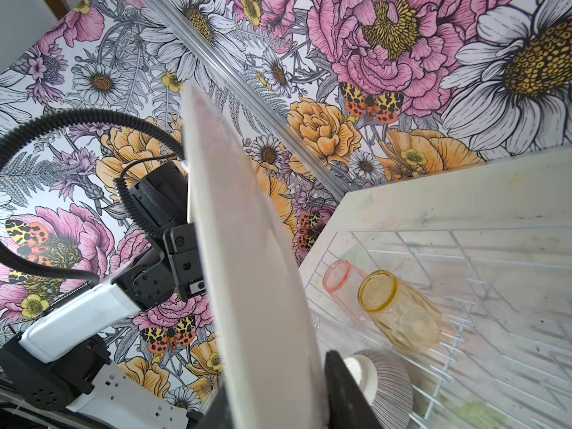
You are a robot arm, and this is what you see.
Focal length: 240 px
How far is the spot at 9,81 from where the picture was taken? Use mm.
Roughly 633 millimeters
Estimate the true distance between the spot at 394,80 and the spot at 399,129. Use mm.
Roughly 116 millimeters
Please estimate how far the spot at 190,371 lies from the spot at 356,276. Use mm.
Roughly 668 millimeters
